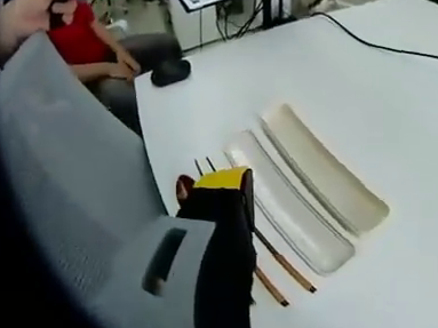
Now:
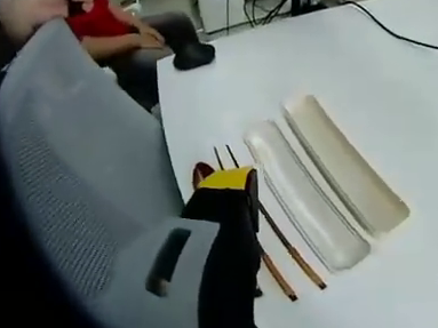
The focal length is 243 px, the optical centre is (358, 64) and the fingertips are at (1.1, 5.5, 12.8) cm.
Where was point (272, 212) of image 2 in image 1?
[255, 221]
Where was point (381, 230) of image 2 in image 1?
[363, 230]
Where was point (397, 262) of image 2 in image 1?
[382, 261]
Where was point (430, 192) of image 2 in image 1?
[409, 190]
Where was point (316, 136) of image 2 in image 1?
[293, 144]
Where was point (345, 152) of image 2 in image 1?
[323, 157]
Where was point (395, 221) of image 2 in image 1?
[375, 220]
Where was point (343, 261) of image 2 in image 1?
[329, 264]
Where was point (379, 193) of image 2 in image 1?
[358, 194]
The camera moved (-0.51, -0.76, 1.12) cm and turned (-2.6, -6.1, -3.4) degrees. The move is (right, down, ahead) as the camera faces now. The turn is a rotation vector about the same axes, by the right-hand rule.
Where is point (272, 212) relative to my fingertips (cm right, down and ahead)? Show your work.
In image 1: (255, 221)
Lens distortion: too large to triangulate
Estimated depth ≈ 23.9 cm
Right of the camera ≈ -10.5 cm
Down from the camera ≈ 17.9 cm
Offset = (right, down, depth) - fingertips = (-10.5, 17.9, 23.9) - (1.1, 5.5, 12.8) = (-11.6, 12.4, 11.1) cm
Between the fingers? no
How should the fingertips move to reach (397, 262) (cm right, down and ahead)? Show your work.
In image 1: (382, 261)
Lens distortion: too large to triangulate
Estimated depth ≈ 20.7 cm
Right of the camera ≈ 4.4 cm
Down from the camera ≈ 22.7 cm
Offset = (right, down, depth) - fingertips = (4.4, 22.7, 20.7) - (1.1, 5.5, 12.8) = (3.3, 17.2, 7.9) cm
Between the fingers? no
